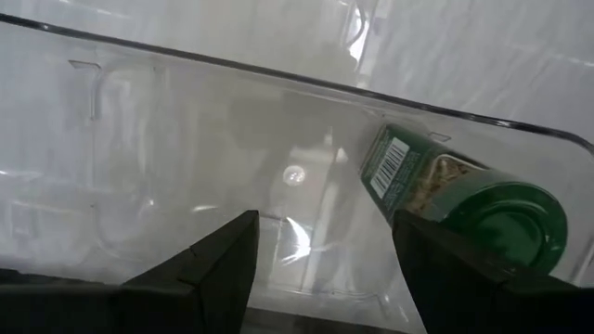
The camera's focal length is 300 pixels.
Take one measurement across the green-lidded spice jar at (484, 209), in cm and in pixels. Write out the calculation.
Actual size ≈ 10.6 cm
Endpoints: (365, 162), (565, 242)
Size in the image = √((565 - 365)² + (242 - 162)²) = 215 px
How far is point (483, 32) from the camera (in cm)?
17.9
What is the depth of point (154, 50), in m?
0.180
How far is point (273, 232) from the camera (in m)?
0.221
